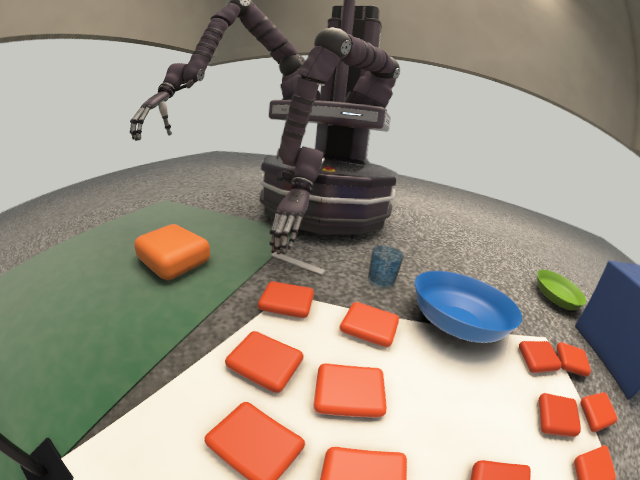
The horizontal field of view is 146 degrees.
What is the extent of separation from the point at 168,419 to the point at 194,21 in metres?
2.19

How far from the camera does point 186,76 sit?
0.64 meters

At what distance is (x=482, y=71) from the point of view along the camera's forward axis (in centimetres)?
116.3

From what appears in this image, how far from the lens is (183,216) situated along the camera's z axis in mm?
1009

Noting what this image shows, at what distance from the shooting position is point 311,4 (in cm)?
131.3

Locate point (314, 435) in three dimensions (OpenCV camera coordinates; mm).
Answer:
(-8, 290, 296)

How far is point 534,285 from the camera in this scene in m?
0.75

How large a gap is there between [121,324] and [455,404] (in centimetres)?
70.3

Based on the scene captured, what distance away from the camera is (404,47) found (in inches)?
50.46

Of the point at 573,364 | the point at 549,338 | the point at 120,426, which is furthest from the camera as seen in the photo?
the point at 549,338

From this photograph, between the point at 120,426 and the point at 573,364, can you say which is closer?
the point at 120,426

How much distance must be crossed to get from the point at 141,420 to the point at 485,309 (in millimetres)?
817

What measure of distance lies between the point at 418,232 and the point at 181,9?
2.11 m

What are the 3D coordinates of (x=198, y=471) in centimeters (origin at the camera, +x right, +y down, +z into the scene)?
(-16.5, 31.4, 20.9)

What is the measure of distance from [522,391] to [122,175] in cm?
284.9

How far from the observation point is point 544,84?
1.00 metres

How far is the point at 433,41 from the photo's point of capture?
1195 millimetres

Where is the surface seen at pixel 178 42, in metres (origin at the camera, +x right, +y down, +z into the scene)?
(-0.974, -1.360, 1.160)

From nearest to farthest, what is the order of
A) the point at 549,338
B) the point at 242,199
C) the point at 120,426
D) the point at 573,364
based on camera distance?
the point at 120,426
the point at 573,364
the point at 549,338
the point at 242,199

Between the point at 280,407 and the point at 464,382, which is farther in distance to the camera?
the point at 464,382

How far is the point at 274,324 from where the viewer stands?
0.51 m

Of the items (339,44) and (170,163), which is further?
(170,163)

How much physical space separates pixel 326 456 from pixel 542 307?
2.807 ft
